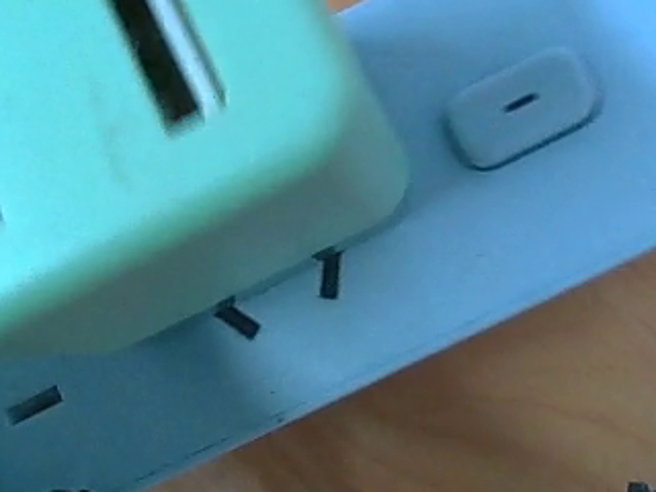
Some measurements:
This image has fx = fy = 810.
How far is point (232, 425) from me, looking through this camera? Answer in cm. 11.2 centimeters
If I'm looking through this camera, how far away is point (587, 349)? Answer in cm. 12.2 centimeters
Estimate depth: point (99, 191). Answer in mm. 71 millimeters
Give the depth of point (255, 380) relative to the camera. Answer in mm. 112 millimeters
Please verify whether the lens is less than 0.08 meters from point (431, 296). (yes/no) no
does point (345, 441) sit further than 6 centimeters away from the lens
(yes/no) yes
